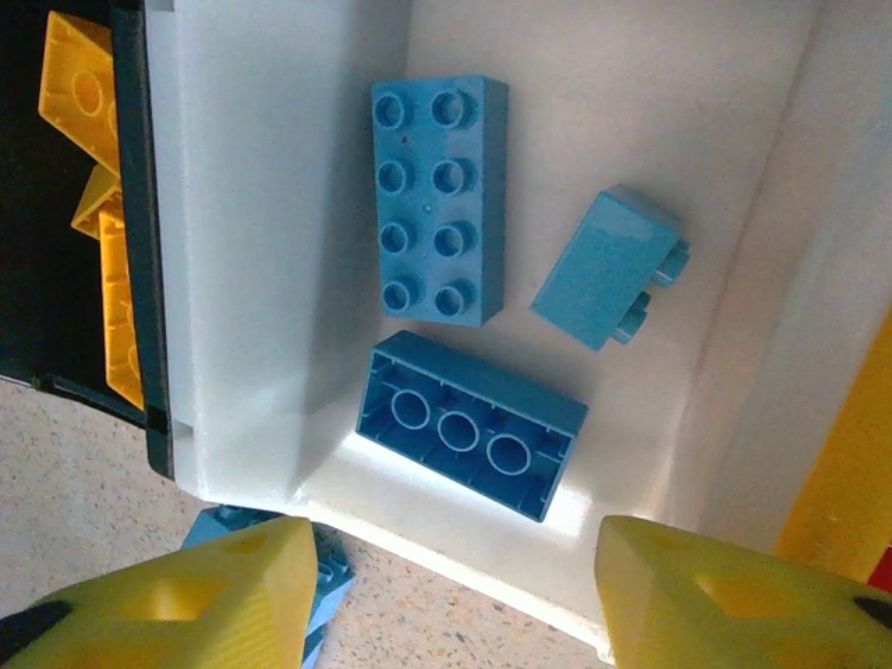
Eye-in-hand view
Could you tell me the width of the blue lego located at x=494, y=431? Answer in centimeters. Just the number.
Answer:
3.5
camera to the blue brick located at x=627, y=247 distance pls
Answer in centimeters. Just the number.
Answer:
11.6
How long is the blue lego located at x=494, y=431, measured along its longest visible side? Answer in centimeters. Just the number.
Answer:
6.1
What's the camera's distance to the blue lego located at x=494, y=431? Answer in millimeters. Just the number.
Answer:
152
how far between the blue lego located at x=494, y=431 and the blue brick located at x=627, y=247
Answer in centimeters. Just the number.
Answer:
6.3
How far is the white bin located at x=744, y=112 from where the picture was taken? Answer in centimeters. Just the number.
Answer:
12.9
